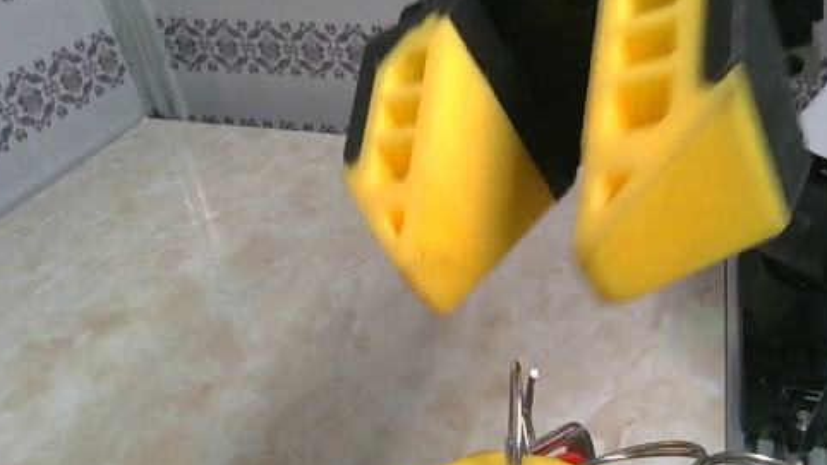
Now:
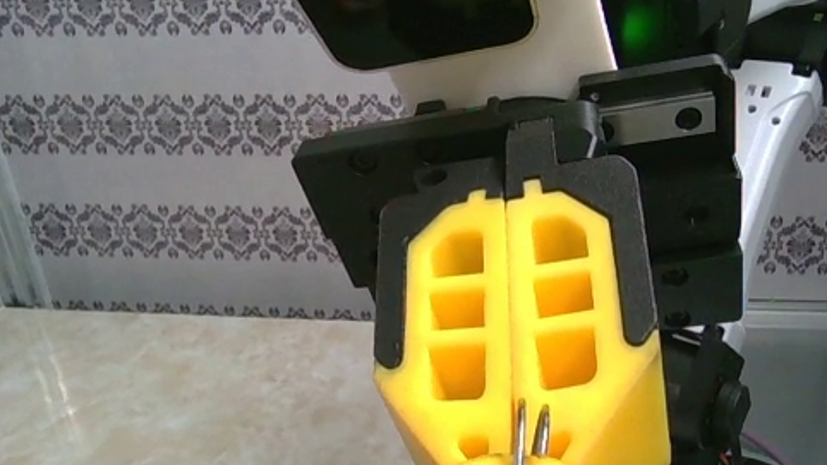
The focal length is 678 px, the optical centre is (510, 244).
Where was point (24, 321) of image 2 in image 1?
[165, 132]
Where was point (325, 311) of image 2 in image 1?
hidden
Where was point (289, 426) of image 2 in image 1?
hidden
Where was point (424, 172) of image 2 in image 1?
moved
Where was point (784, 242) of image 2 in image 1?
out of view
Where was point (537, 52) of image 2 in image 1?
out of view
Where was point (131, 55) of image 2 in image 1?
out of view
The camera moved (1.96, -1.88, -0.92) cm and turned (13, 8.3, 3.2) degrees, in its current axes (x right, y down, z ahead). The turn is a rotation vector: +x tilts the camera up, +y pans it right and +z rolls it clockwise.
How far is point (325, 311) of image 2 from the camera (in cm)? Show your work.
Same point in image 1: hidden, so can't triangulate
Depth: about 84.0 cm
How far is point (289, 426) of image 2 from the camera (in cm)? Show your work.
Same point in image 1: hidden, so can't triangulate
Depth: about 58.9 cm
